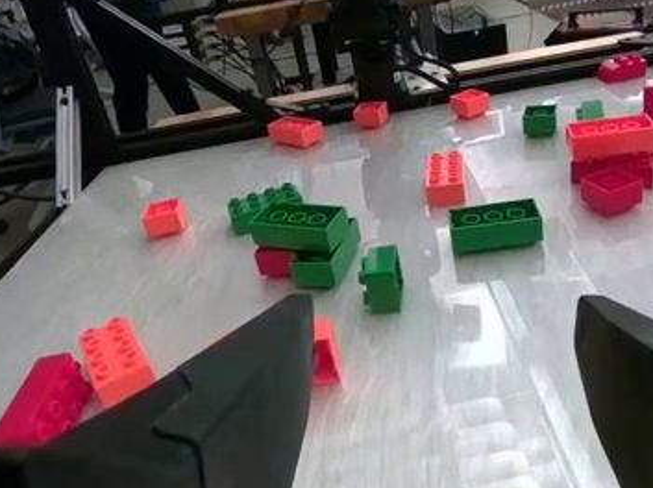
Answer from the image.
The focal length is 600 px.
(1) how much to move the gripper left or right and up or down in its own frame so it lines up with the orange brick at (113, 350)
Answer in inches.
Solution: Shift 7.0 in to the left and 5.9 in down.
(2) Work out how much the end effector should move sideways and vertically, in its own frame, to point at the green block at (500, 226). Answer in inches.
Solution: The alignment correction needed for the green block at (500, 226) in the gripper's own frame is 2.8 in to the right and 3.9 in down.
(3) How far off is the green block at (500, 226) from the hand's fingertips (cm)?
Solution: Around 32.2 cm, I'd say.
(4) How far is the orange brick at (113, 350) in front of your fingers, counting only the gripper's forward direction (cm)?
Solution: Estimated 21.7 cm.
